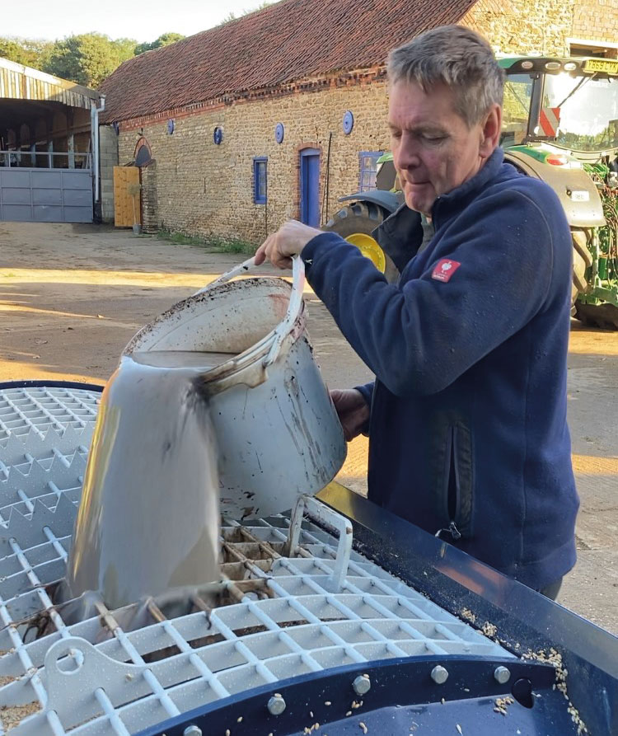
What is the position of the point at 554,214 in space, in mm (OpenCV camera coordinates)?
(417, -260, 1336)

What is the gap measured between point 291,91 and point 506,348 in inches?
610

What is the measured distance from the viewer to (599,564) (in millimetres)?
3178

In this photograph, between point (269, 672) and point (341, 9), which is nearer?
point (269, 672)

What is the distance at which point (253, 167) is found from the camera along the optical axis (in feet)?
58.3

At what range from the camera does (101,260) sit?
15250 millimetres

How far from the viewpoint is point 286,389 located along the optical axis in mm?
1390

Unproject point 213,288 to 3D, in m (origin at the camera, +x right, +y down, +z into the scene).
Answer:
(-0.20, -0.16, 1.61)

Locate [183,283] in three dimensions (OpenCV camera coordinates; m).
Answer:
(-1.88, -1.27, 11.76)

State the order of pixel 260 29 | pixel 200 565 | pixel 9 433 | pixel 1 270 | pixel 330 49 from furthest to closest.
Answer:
1. pixel 260 29
2. pixel 330 49
3. pixel 1 270
4. pixel 9 433
5. pixel 200 565

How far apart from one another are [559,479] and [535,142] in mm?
6595

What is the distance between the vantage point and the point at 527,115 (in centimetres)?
773

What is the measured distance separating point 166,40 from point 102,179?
3526cm

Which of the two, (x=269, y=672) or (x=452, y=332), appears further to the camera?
(x=452, y=332)

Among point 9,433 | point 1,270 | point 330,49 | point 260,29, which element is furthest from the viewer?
point 260,29

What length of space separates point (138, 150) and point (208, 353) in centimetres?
2278

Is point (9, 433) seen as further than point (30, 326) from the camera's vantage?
No

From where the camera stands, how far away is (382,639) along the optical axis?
1.12m

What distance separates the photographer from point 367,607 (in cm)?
127

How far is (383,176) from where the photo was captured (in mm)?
9438

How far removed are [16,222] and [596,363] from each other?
68.9 feet

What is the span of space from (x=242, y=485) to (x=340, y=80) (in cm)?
1395

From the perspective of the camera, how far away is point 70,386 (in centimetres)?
241
